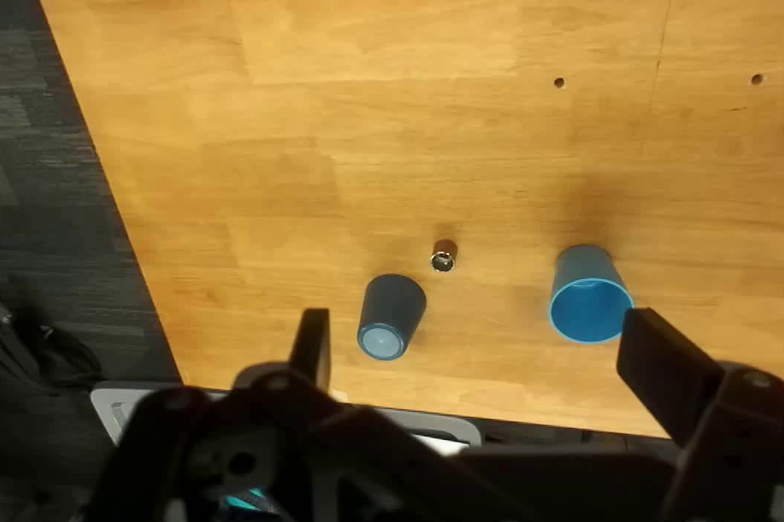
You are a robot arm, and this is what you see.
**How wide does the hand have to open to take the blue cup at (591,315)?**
Roughly 2.9 in

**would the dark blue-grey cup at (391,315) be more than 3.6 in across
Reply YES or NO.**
NO

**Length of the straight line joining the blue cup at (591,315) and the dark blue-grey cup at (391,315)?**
Roughly 8.0 in

